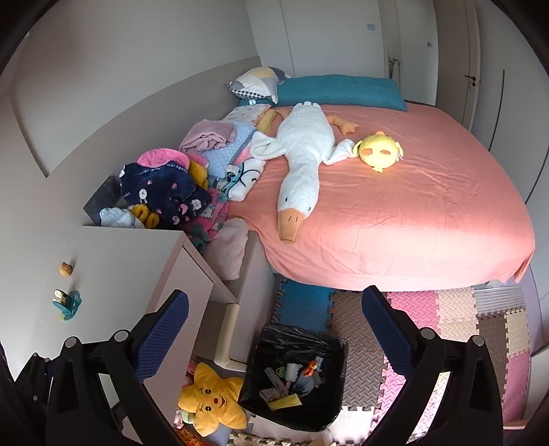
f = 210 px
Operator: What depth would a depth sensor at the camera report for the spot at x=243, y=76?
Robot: 55.3 inches
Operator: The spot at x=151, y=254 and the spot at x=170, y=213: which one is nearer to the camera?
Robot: the spot at x=151, y=254
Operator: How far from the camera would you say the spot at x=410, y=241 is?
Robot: 25.1 inches
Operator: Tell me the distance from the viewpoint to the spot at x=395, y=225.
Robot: 25.2 inches
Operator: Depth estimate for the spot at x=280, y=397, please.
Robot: 26.0 inches
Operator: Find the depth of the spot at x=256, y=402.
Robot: 23.2 inches
